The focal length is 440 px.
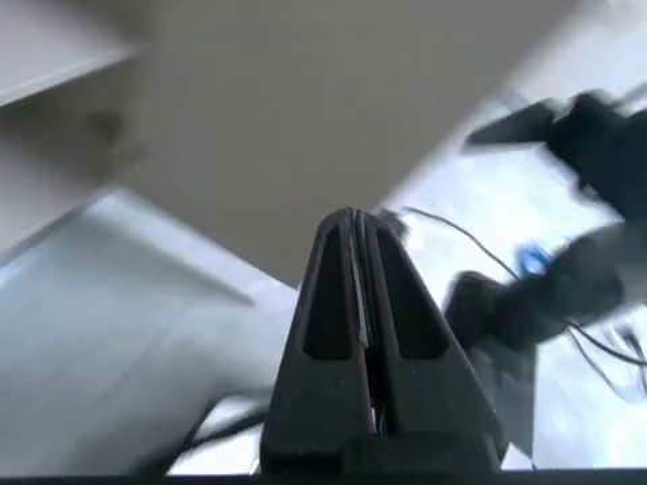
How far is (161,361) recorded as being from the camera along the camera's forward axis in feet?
2.532

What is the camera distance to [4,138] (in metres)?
0.700

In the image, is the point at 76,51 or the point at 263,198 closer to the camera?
the point at 76,51

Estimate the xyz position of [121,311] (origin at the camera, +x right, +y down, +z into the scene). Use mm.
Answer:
(-355, 123, 771)

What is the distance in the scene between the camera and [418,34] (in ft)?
1.530

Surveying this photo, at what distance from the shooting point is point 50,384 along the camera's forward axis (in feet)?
2.159

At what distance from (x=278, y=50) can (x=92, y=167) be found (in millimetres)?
437

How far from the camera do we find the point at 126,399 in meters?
0.710

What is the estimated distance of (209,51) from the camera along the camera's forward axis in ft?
1.823

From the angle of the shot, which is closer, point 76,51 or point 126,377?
point 76,51

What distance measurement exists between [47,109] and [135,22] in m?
0.273

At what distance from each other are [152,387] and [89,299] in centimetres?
18.5

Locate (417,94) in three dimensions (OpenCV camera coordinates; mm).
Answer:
(109, -171, 510)

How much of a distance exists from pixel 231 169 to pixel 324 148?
0.163 metres

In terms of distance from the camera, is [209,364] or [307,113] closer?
[307,113]

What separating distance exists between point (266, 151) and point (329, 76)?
154mm

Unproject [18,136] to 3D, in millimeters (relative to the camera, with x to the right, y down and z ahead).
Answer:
(-498, -173, 712)

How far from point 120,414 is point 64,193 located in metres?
0.373

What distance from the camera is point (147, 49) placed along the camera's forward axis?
0.583 meters

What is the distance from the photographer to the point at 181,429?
74.3 cm

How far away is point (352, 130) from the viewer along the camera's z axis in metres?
0.567
